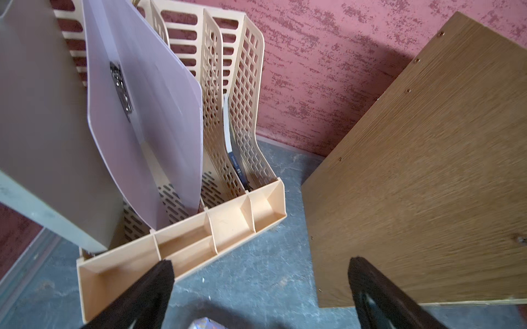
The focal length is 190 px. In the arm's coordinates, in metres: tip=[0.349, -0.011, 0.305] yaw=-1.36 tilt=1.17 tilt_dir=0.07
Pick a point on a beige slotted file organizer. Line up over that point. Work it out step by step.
Beige slotted file organizer: pixel (217, 221)
Spot straight below the gripper: (209, 305)
Error right in the image ≈ -0.008 m (measured parallel to the ground, though from here the point appears right of the landing spot)
Error up in the image ≈ 0.123 m
Image right, in the arm's axes = (cos(yaw), sin(yaw)) = (cos(-1.36), sin(-1.36)) = (0.209, -0.978)
Image up, in the arm's axes = (-sin(yaw), cos(yaw)) = (0.978, 0.209)
Move = error right × image right + error up × image up = -0.008 × (0.209, -0.978) + 0.123 × (0.978, 0.209) = (0.119, 0.034) m
Goal = tip + move = (0.349, -0.011) + (0.119, 0.034) = (0.468, 0.023) m
Distance to move = √(0.119² + 0.034²) = 0.124 m
Lined up already (within 0.02 m)? 0.124 ≥ 0.02, so no
